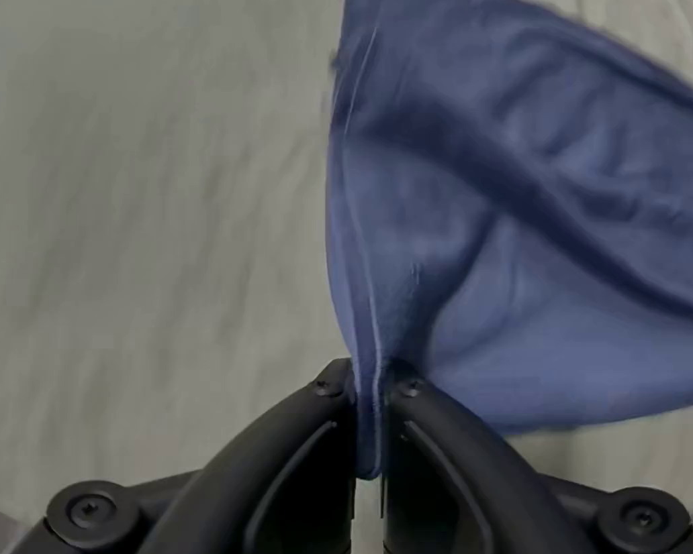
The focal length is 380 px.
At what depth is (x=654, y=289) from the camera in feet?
0.592

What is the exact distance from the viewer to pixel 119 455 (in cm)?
12.8

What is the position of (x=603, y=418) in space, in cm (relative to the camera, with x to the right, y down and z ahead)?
(13.5, 8.4, 17.0)

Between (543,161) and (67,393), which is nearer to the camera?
(67,393)

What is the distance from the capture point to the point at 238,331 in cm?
14.5

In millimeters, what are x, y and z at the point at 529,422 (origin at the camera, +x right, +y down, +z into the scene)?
(86, 74, 165)

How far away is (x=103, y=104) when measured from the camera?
0.156m

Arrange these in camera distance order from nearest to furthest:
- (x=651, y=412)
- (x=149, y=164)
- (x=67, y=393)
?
(x=67, y=393) < (x=149, y=164) < (x=651, y=412)

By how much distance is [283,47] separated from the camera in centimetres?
17.6

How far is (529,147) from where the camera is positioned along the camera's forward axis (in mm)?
191

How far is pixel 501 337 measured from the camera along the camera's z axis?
17.0 centimetres

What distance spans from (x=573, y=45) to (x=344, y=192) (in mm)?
218

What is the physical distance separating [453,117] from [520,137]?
0.148 feet

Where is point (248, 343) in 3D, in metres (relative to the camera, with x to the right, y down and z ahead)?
(-0.038, 0.026, 0.145)

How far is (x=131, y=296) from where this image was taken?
0.141 metres

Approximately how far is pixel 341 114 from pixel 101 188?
0.393 feet

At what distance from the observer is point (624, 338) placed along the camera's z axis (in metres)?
0.173

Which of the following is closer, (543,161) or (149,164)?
(149,164)

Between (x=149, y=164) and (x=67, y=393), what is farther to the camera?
(x=149, y=164)

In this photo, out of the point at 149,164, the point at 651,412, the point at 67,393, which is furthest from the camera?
the point at 651,412

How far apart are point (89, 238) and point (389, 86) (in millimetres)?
163

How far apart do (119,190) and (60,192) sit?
0.033 m

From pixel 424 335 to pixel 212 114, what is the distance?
0.462 feet
